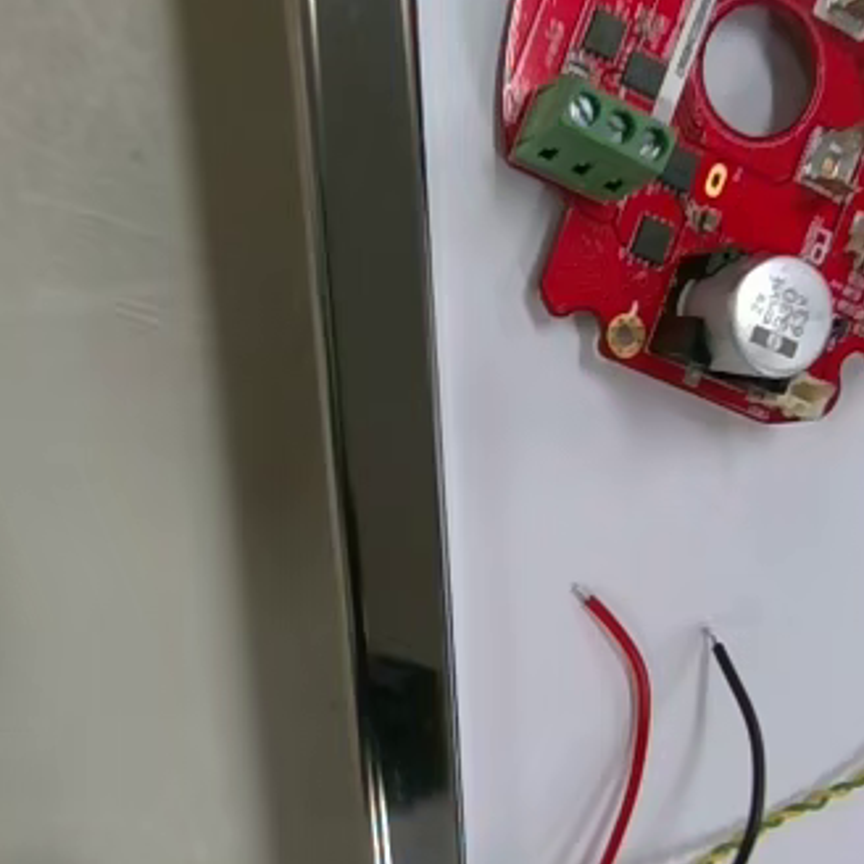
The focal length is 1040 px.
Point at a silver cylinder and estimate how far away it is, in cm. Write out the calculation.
Location: (781, 314)
Opposite edges: (691, 317), (831, 317)
Span in pixels = 831 - 691 = 140 px
Actual span ≈ 1.7 cm
Depth = focal length · actual span / span in pixels = 1040 · 1.7 / 140 = 12.6 cm
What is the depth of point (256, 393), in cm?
13.3
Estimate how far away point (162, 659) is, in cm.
13.5
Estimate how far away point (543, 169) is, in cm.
13.2
